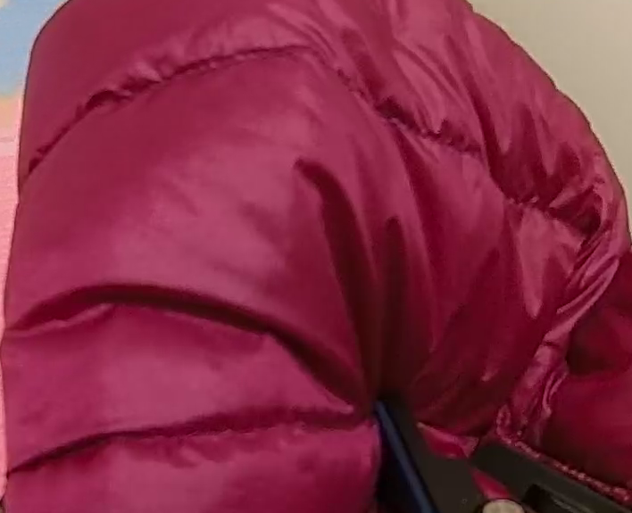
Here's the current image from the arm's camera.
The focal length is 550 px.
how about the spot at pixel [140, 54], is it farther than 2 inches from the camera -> yes
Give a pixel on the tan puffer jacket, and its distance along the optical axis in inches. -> not in the image
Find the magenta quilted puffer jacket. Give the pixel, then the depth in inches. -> [257, 232], 3.3 inches
